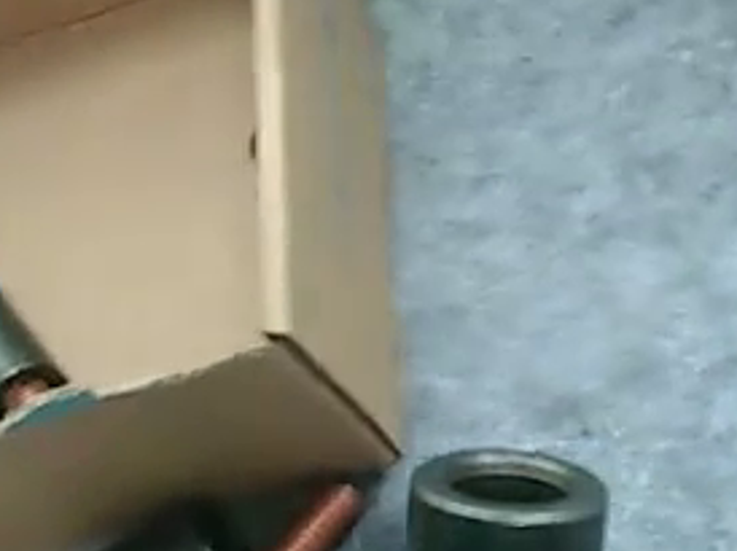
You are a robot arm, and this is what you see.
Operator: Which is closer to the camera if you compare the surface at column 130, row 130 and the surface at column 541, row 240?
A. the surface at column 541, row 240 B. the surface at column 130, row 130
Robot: A
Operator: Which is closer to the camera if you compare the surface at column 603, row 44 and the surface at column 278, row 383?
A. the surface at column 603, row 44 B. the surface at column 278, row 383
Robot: B
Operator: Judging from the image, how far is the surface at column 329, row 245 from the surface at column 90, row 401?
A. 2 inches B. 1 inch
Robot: A
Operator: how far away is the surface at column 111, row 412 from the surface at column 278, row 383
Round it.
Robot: 1 inch
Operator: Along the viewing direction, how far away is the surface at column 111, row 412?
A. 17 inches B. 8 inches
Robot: B
